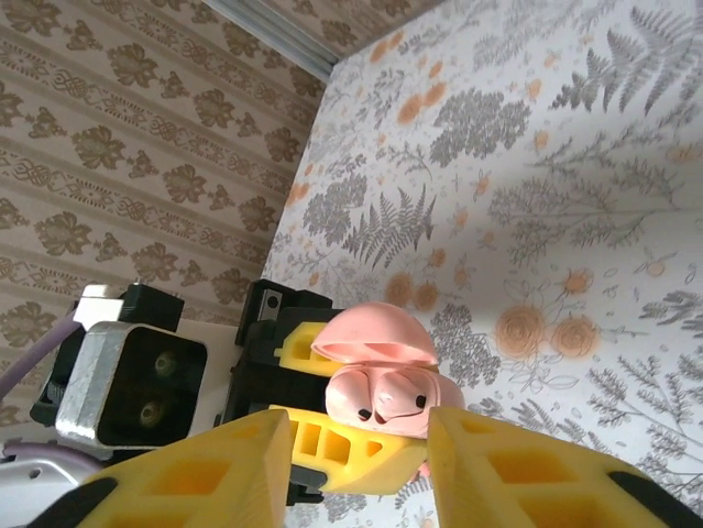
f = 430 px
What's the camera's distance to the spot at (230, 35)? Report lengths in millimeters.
The spot at (230, 35) sits about 749 mm away.
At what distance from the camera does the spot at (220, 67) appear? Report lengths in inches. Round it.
29 in from the camera.
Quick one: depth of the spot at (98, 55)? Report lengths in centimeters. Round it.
Its depth is about 65 cm.
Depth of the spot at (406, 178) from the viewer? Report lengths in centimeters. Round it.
About 50 cm.
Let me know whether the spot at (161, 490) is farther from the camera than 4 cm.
Yes.
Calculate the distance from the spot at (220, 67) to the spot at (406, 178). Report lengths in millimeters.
~456 mm
